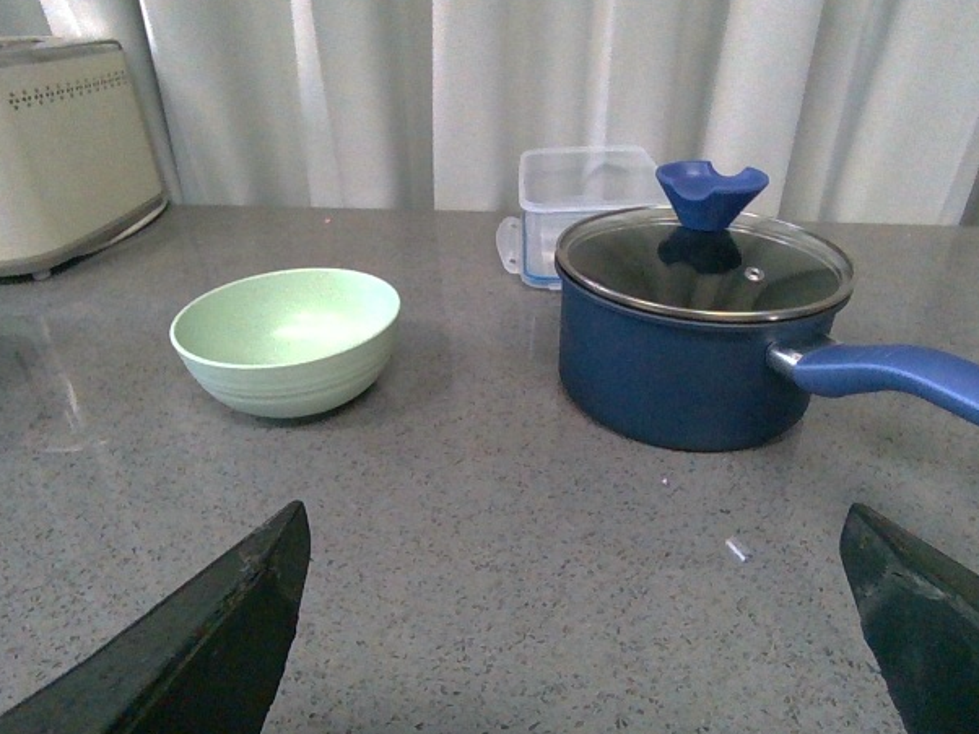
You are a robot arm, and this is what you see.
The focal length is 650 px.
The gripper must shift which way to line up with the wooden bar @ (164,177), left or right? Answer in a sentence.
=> I'd need a view that shows the wooden bar, and this one doesn't.
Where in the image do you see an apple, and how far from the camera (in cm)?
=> I can't answer that: there isn't an apple in the photo.
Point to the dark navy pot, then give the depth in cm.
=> (700,331), 32.1cm
